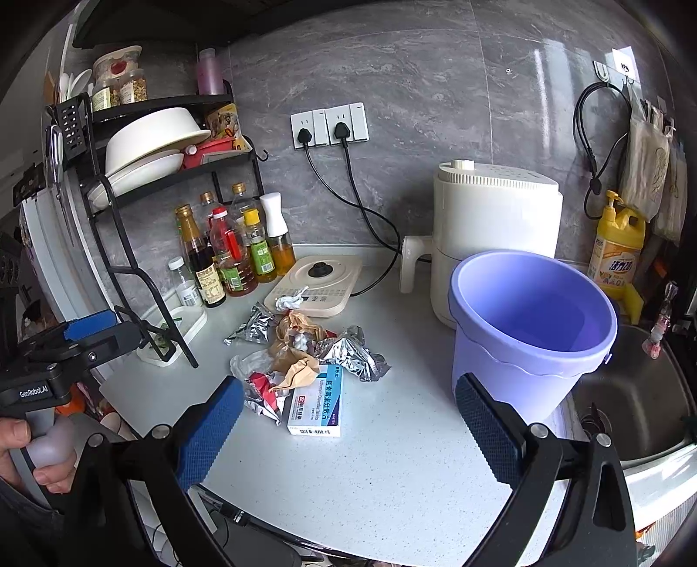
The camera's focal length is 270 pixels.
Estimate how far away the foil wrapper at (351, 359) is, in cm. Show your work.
True span ~ 7.8 cm
Opposite edges: (334, 337), (368, 381)
Span in pixels = sqrt((368 - 334)**2 + (381 - 337)**2) = 56 px
Depth = focal length * true span / span in pixels = 270 * 7.8 / 56 = 37.6 cm
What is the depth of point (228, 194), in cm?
66.3
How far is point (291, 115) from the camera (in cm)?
49.0
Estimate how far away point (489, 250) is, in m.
0.312
